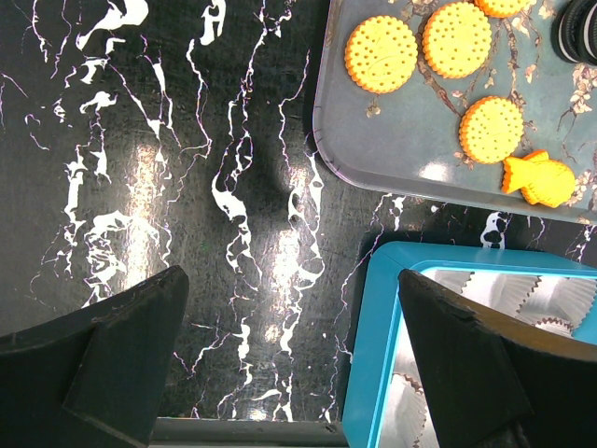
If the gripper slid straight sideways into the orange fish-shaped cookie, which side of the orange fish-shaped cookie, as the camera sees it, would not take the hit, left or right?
right
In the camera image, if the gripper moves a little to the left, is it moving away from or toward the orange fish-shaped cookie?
away from
